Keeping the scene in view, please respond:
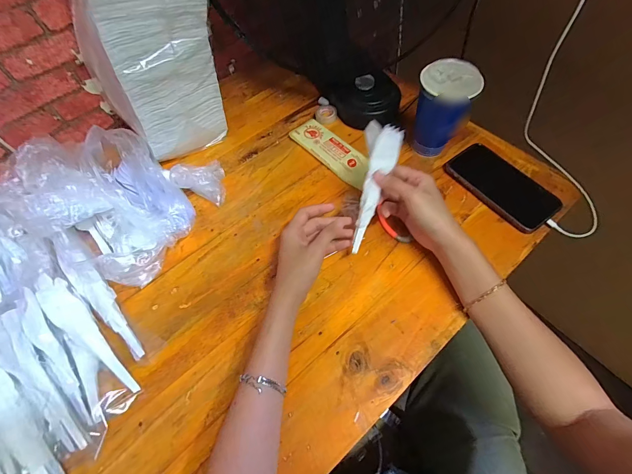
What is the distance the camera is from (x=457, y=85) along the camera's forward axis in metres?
0.415

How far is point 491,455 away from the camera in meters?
0.444

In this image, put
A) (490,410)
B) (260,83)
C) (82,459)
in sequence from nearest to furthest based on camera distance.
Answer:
(82,459)
(490,410)
(260,83)

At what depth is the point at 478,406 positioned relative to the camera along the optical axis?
0.490 m

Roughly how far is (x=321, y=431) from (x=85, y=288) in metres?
0.326

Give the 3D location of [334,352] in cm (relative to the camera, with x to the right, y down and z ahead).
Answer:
(2.1, 13.2, 35.8)

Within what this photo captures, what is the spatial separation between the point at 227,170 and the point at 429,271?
0.339 metres

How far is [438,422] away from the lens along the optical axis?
0.480 metres

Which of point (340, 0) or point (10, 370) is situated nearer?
point (10, 370)

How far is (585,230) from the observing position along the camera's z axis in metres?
0.424

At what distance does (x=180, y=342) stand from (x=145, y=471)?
0.123m

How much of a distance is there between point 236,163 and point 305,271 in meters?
0.252

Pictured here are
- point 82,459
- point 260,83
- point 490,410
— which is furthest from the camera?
point 260,83

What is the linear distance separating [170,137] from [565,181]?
58.9cm

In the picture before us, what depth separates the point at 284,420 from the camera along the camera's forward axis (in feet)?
1.067

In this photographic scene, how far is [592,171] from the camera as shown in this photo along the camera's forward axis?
2.375 ft

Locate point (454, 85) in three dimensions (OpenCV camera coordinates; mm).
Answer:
(184, -202, 417)

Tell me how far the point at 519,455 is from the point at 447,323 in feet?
0.921

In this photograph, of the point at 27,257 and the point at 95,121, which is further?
the point at 95,121

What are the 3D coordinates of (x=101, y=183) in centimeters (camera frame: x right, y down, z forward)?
(-27.2, -6.8, 39.8)

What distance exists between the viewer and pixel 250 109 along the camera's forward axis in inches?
22.35

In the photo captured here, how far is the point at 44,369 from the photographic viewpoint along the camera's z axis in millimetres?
331

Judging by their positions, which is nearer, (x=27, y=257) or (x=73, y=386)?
(x=73, y=386)
